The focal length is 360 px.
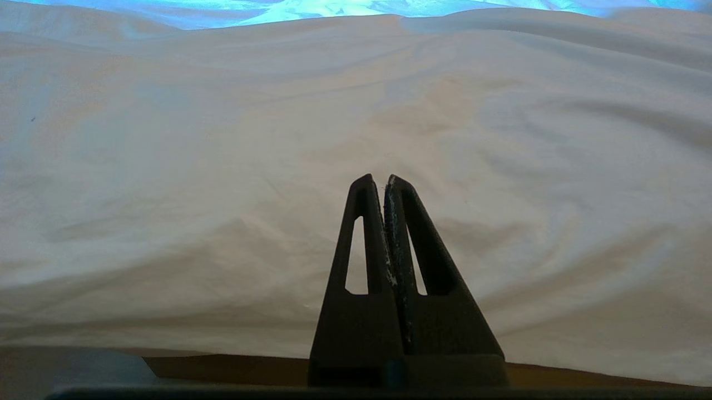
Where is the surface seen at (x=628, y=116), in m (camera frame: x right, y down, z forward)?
(0.233, -0.073, 0.312)

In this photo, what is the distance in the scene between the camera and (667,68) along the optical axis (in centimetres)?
33.5

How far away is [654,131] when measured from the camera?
0.301 meters

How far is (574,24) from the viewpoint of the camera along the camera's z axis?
395 millimetres

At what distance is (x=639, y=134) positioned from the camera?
0.300m

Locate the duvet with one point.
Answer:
[222,166]

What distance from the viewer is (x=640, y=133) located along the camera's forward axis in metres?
0.301

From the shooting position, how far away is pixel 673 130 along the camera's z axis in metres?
0.301

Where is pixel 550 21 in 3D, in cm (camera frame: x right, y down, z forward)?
(21.9, -20.6, 41.1)

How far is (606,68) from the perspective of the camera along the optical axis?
0.345m

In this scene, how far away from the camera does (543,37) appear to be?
0.400 meters

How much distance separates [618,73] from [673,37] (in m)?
0.073
